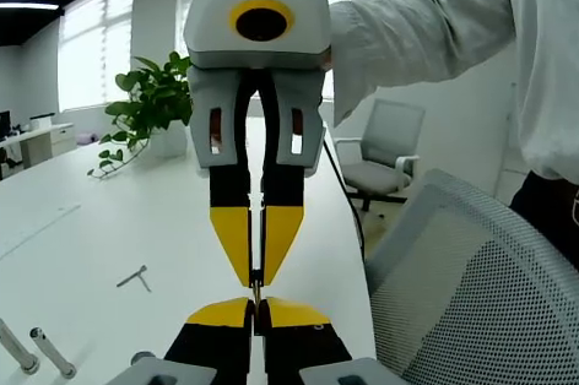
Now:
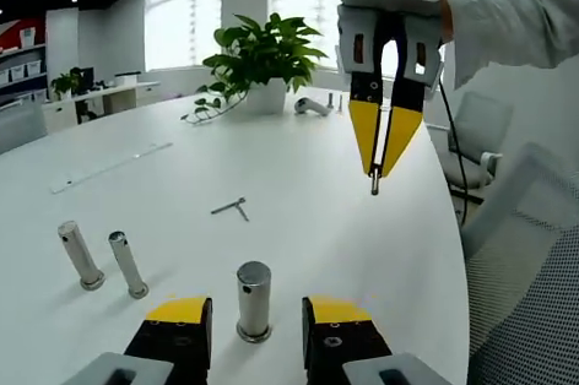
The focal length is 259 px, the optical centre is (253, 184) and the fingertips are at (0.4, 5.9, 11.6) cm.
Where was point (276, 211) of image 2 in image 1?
[178, 275]
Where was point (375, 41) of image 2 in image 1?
[237, 112]
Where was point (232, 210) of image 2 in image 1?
[135, 280]
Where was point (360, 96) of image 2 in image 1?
[221, 201]
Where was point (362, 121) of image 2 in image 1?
[229, 229]
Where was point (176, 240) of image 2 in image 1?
[90, 319]
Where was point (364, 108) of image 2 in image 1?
[230, 213]
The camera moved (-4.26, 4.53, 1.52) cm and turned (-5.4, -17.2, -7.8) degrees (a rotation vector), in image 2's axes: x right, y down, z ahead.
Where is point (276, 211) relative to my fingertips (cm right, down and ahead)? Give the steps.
Match in image 1: (178, 275)
Lens distortion: too large to triangulate
Depth by eye ≈ 31.6 cm
Right of the camera = (x - centre x) × depth / focal length = (276 - 253) × 31.6 / 259 = 2.8 cm
Down from the camera = (y - centre y) × depth / focal length = (211 - 184) × 31.6 / 259 = 3.3 cm
Offset = (right, down, depth) - fingertips = (2.8, 3.3, 31.6) - (0.4, 5.9, 11.6) = (2.4, -2.6, 20.0) cm
If I closed now, would that point be between the fingertips? no
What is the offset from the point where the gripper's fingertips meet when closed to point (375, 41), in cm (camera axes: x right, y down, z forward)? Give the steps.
Match in image 1: (237, 112)
Lens distortion: too large to triangulate
Depth by eye ≈ 14.9 cm
Right of the camera ≈ 8.7 cm
Down from the camera ≈ -10.2 cm
Offset = (right, down, depth) - fingertips = (8.7, -10.2, 14.9) - (0.4, 5.9, 11.6) = (8.3, -16.1, 3.3) cm
If I closed now, would that point be between the fingertips? no
